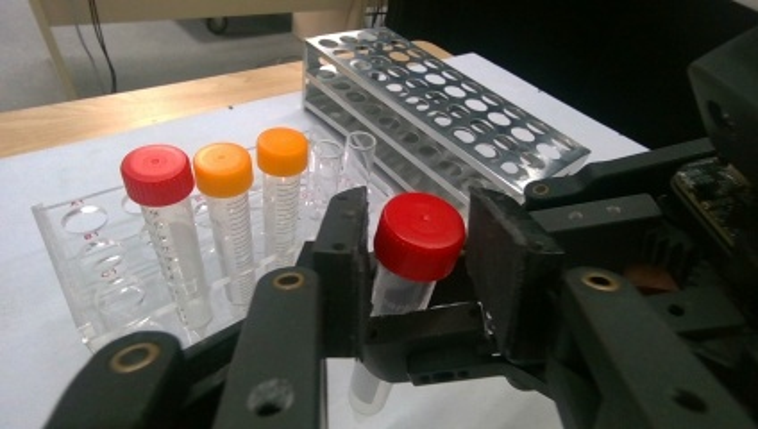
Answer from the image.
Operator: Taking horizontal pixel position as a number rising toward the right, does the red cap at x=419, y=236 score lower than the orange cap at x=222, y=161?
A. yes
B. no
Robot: B
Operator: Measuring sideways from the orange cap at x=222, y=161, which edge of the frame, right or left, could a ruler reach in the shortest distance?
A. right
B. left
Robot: B
